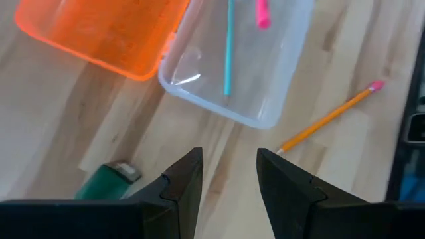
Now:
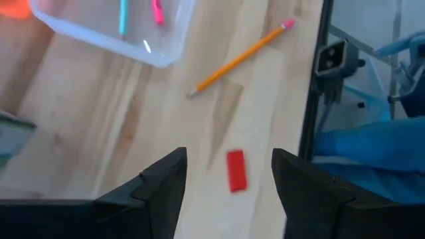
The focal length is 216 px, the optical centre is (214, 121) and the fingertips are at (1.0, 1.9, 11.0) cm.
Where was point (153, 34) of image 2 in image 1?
[251, 102]
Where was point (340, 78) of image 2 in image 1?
out of view
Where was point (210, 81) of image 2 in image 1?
[295, 143]
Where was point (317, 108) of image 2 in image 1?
[403, 178]
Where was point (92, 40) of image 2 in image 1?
[199, 103]
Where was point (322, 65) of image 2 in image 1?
[415, 134]
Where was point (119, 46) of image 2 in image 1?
[220, 109]
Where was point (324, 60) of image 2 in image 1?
[418, 131]
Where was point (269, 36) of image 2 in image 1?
[355, 98]
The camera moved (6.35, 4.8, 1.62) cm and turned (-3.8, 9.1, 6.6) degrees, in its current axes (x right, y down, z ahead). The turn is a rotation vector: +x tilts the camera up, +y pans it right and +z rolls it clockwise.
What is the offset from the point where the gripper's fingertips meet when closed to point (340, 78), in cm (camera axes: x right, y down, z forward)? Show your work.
Match in image 1: out of view, so can't triangulate
Estimated depth ≈ 28.7 cm
Right of the camera ≈ 17.0 cm
Down from the camera ≈ -5.7 cm
From the fingertips = (right, down, depth) - fingertips = (17.0, -5.7, 28.7) - (1.0, 1.9, 11.0) = (16.0, -7.6, 17.7) cm
Is that point where the fingertips would close? no
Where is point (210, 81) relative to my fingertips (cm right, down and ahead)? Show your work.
Match in image 1: (295, 143)
Lens distortion: small
Corrected for the turn = (295, 143) rotated by (3.8, -9.1, -6.6) degrees = (259, 121)
Disparity in x = 259 - 210 = 49 px
Pixels from centre = 259 - 214 = 45 px
Depth = (focal length * move right - pixels from centre * move ahead) / disparity = (216 * 6.35 - 45 * 1.62) / 49 = (1371.6 - 72.9) / 49 = 1298.7 / 49 = 26.5 cm
Right of the camera = (x - centre x) * depth / focal length = (210 - 214) * 26.5 / 216 = -0.5 cm
Down from the camera = (y - centre y) * depth / focal length = (81 - 121) * 26.5 / 216 = -4.9 cm
From the fingertips = (right, down, depth) - fingertips = (-0.5, -4.9, 26.5) - (1.0, 1.9, 11.0) = (-1.5, -6.8, 15.5) cm
Is that point where the fingertips would close? no
